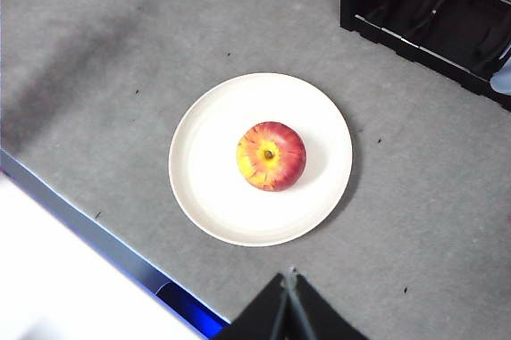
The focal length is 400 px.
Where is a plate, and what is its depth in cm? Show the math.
Pixel: (214, 201)
Edges: (169, 160), (352, 160)
Apparent size = 352 − 169 = 183 px
Real size ≈ 19.9 cm
Depth = focal length × real size ÷ apparent size = 400 × 19.9 ÷ 183 = 43.5 cm
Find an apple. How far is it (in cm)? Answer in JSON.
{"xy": [272, 156], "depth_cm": 39.9}
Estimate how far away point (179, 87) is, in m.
0.49
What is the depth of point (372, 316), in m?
0.40
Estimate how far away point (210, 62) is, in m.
0.50
